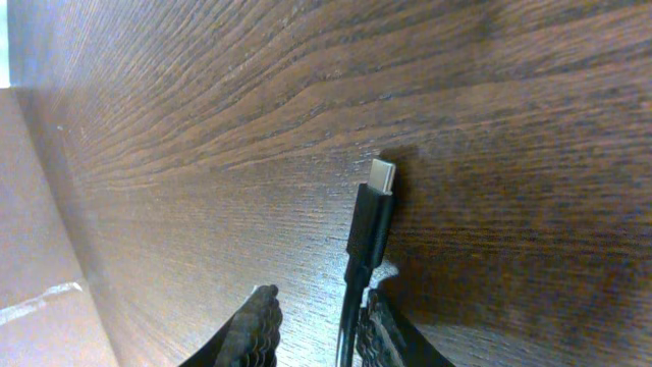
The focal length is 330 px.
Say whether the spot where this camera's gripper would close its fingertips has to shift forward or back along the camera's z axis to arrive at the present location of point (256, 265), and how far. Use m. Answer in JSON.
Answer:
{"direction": "forward", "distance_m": 0.050}

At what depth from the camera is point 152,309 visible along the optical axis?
0.315 m

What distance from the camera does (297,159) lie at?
0.107m

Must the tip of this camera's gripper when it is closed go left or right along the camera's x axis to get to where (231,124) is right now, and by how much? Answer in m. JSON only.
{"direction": "left", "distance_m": 0.035}

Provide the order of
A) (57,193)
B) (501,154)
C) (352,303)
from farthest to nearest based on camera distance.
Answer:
(57,193)
(352,303)
(501,154)

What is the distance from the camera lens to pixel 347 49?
3.23 inches

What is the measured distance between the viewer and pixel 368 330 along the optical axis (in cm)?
9.3

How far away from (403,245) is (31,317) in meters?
0.835

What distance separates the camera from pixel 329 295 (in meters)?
0.114

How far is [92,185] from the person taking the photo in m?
0.353

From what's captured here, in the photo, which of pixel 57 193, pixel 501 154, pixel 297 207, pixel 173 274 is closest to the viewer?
pixel 501 154

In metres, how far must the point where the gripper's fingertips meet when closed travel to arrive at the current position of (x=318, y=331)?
0.037

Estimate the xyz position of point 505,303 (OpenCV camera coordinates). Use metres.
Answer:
(0.040, 0.026, 0.071)

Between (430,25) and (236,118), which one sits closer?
(430,25)

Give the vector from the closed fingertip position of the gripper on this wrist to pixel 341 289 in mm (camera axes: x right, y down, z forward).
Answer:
(6, 0, 13)

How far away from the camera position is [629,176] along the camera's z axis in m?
0.052

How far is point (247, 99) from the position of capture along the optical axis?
117 millimetres

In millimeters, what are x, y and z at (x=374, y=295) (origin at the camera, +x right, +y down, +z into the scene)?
(14, 30, 88)

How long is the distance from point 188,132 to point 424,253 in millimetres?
122

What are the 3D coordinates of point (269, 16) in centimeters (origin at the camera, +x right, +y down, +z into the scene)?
(-1.6, -4.9, 9.8)

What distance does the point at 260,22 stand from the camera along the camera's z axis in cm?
10.2

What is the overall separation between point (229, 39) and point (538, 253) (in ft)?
0.362

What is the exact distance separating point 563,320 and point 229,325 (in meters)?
0.067

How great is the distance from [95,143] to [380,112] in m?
0.306

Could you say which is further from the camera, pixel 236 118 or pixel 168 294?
pixel 168 294

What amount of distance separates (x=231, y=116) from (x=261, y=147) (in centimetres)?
2.0
